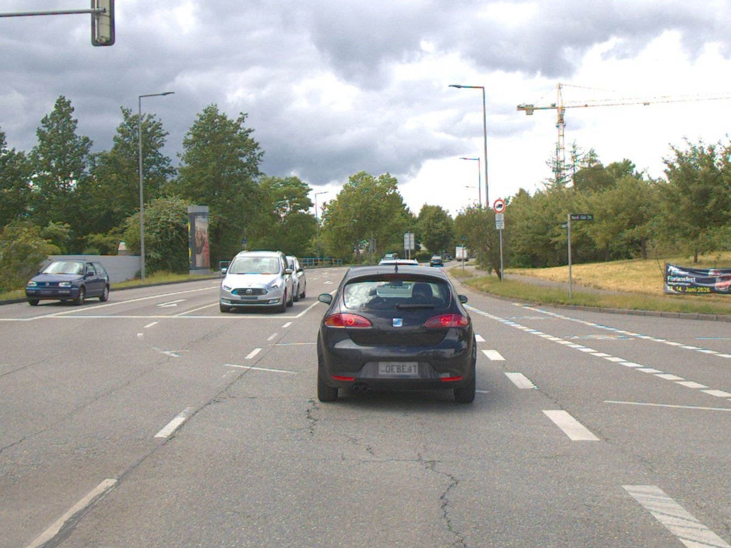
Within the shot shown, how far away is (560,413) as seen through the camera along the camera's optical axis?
29.1 ft

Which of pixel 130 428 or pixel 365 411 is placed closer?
pixel 130 428

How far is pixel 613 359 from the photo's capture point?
13.7m

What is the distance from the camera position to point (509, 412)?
356 inches

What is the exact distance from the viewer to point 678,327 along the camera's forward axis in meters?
20.7

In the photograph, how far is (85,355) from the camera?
572 inches

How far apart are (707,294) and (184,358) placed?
22007 mm

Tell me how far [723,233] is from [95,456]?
31.2m

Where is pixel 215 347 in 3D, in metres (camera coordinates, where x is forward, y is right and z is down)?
(15.62, -2.69, 1.26)

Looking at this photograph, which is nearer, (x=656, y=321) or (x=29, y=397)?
(x=29, y=397)

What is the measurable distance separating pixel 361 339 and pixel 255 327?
11.6 m

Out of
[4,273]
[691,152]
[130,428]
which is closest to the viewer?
[130,428]

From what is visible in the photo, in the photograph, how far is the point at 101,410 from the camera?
9.26m

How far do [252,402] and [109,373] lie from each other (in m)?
3.49

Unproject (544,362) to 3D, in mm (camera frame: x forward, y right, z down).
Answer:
(13357, 2759, 1305)

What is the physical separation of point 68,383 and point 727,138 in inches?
1252

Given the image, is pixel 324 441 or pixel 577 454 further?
pixel 324 441

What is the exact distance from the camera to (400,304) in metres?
9.23

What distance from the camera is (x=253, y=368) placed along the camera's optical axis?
12.6 metres

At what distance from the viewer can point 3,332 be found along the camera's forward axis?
1881 centimetres

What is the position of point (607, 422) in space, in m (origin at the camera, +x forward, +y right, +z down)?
(8.38, 2.34, 1.37)

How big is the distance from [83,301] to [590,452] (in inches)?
932

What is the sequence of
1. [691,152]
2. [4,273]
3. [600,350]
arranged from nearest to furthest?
[600,350]
[691,152]
[4,273]
